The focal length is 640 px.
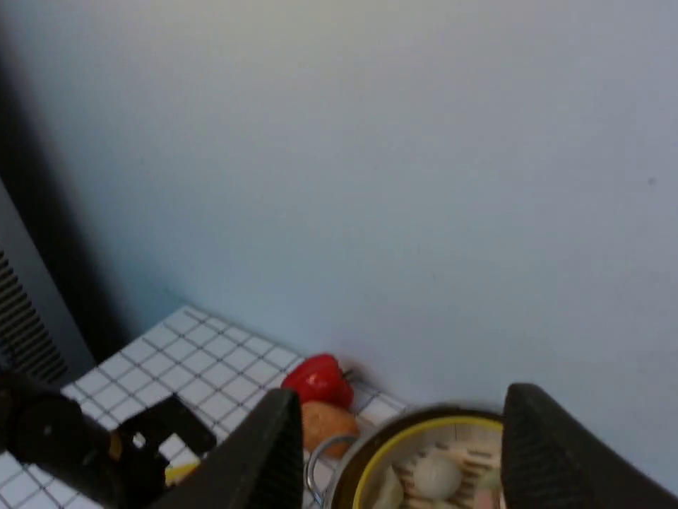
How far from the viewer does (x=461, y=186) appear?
515mm

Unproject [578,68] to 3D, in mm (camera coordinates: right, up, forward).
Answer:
(153, 118, 405)

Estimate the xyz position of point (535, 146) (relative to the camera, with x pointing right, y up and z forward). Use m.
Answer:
(0.140, 0.077, 0.452)

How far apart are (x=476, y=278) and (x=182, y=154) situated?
1.300 feet

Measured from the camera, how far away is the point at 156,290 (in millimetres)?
1055

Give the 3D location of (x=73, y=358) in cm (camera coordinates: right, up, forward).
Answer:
(-49.5, -19.5, 121.6)

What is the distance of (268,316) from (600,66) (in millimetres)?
567

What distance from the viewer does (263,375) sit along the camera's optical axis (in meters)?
0.84

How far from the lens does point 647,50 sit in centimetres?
37.4

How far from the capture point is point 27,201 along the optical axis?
3.872 ft

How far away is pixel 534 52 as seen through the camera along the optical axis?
419mm

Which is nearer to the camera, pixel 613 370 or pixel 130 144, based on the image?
pixel 613 370

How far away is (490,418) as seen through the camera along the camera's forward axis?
0.62 meters

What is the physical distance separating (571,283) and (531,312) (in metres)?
0.06

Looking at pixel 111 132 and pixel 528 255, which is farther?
pixel 111 132

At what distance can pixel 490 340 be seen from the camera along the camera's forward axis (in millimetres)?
594

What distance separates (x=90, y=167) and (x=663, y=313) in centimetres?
79.6

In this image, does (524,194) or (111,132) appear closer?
(524,194)

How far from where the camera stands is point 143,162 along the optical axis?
2.768 feet

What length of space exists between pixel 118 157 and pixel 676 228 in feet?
2.32

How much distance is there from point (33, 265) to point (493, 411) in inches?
31.78
